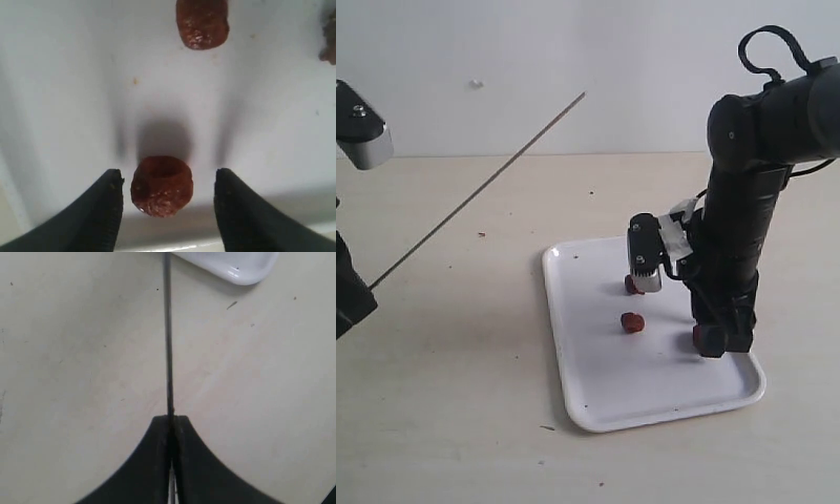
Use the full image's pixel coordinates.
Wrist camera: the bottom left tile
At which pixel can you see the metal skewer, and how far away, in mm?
(168,346), 290 mm

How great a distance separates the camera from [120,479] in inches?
2.71

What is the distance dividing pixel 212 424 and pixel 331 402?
0.444ft

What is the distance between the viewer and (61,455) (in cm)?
29.6

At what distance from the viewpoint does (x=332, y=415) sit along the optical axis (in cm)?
29.2

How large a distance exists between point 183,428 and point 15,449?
27.4cm

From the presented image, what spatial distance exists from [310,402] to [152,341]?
189 millimetres

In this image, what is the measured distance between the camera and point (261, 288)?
0.287 metres

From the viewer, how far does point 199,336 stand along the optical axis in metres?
0.290

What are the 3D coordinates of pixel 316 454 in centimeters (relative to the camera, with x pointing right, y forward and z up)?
(16.9, 29.4, -9.9)

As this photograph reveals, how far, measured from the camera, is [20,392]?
0.966 ft

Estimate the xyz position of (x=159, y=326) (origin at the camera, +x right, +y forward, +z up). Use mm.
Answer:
(-8, 290, 44)

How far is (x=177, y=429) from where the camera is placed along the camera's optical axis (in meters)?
0.100

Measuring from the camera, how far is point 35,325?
0.955 feet

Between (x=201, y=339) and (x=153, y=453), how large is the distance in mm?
219
